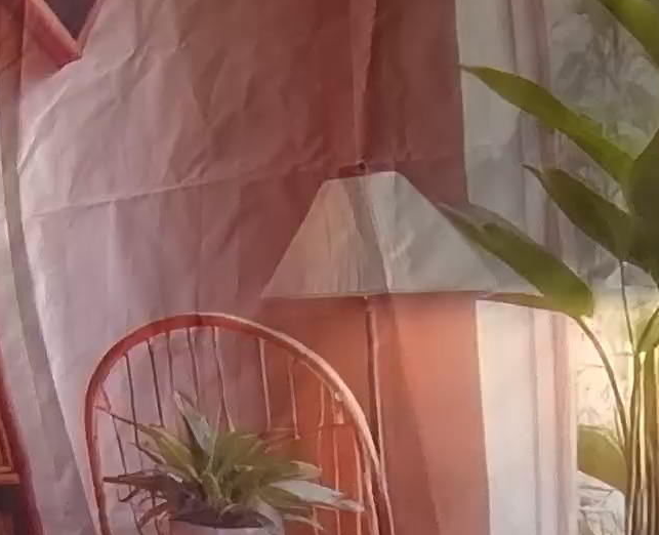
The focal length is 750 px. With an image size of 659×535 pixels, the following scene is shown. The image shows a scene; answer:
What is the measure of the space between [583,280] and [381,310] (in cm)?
21.1

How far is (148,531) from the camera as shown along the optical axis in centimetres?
97.7

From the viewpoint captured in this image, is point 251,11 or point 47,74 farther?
point 47,74

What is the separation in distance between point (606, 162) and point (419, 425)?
33.8cm

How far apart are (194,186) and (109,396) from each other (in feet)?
0.98

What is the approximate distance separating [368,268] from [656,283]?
0.961 feet

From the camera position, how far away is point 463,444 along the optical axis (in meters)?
0.79

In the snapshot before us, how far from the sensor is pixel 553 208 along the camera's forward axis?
72.9 centimetres

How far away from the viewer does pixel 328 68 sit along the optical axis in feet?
2.65

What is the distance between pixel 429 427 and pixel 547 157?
1.016 feet

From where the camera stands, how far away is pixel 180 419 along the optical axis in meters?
0.93

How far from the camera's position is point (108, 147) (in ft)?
3.06

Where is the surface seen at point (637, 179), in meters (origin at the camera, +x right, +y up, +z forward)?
(0.287, 0.094, 0.694)

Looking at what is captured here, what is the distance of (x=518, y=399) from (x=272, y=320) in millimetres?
284

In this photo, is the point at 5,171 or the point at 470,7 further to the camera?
the point at 5,171

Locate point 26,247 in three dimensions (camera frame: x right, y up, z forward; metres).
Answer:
(-0.415, 0.046, 1.002)

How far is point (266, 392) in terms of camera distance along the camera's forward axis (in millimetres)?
870

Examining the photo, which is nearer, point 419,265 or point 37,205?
point 419,265

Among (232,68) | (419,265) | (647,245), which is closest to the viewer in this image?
(647,245)

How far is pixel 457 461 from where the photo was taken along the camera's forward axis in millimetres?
795

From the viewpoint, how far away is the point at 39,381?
3.359ft

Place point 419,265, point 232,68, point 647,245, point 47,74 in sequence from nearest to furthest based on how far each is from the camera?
point 647,245 < point 419,265 < point 232,68 < point 47,74

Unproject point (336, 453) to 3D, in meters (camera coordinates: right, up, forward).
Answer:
(0.007, -0.208, 0.847)
